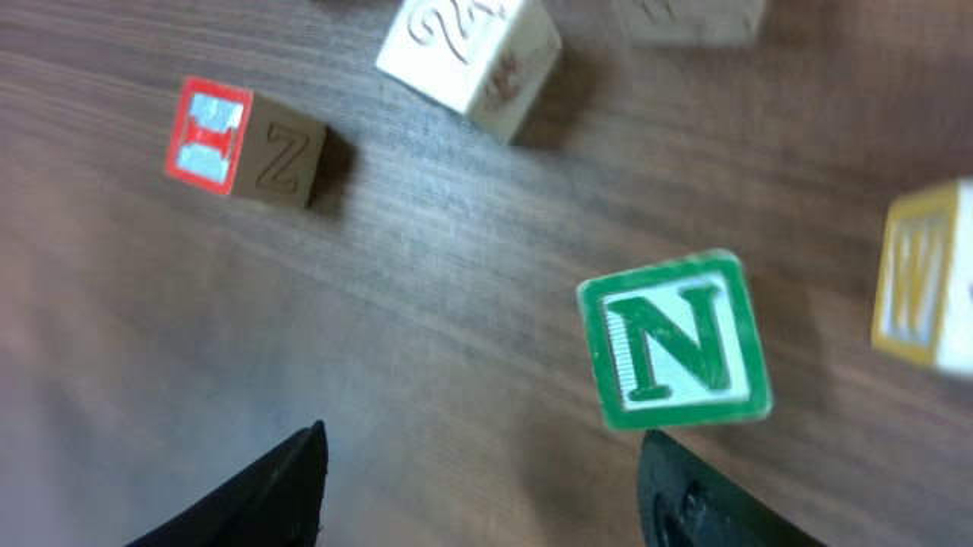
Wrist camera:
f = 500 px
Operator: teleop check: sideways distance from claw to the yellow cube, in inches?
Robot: 2.9 inches to the right.
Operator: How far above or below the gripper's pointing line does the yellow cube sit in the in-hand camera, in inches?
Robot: 1.3 inches up.
